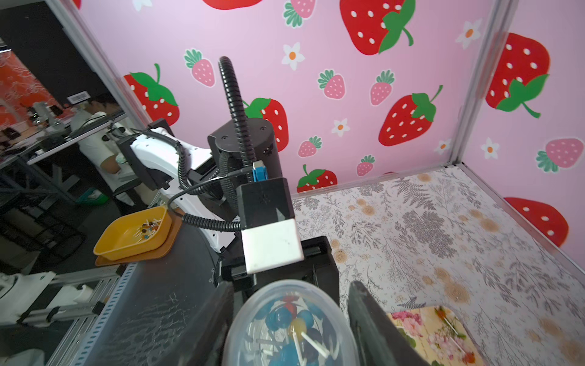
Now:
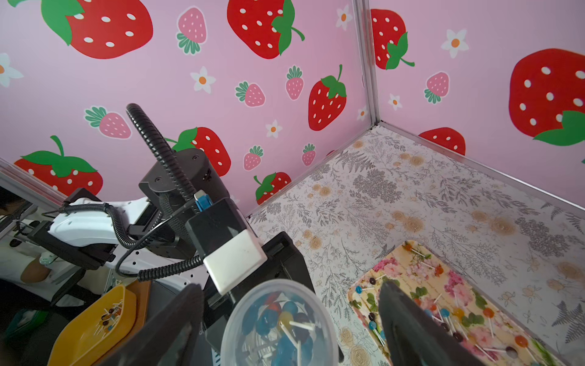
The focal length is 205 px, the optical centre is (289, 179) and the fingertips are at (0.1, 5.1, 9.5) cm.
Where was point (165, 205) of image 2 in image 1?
[223, 164]
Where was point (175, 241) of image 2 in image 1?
[221, 200]
